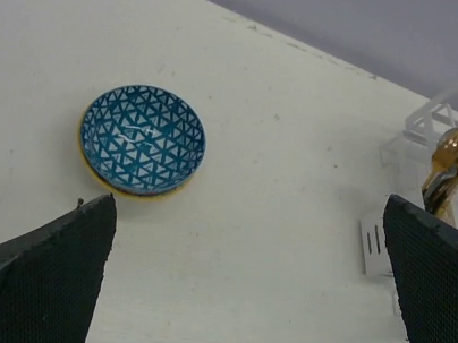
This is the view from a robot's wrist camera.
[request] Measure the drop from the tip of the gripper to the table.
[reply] 318 mm.
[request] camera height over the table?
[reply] 446 mm.
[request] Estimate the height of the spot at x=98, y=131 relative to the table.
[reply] 38 mm.
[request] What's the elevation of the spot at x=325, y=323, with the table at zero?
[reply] 0 mm.
